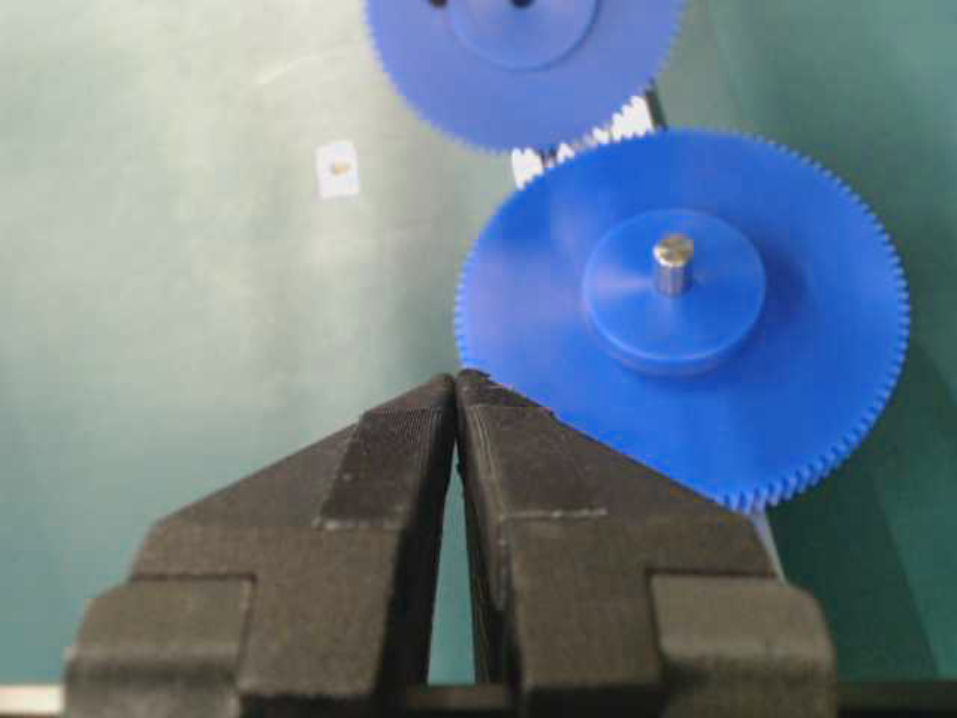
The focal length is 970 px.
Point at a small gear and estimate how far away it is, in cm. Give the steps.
Position in the image: (728, 352)
Opposite edges: (509, 199), (888, 396)
Size in pixels = √((888 - 509)² + (396 - 199)²) = 427 px
True size ≈ 14.5 cm
Depth = focal length · true size / size in pixels = 970 · 14.5 / 427 = 32.9 cm
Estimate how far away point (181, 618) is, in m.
0.073
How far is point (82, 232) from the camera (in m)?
0.458
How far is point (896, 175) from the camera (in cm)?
39.1
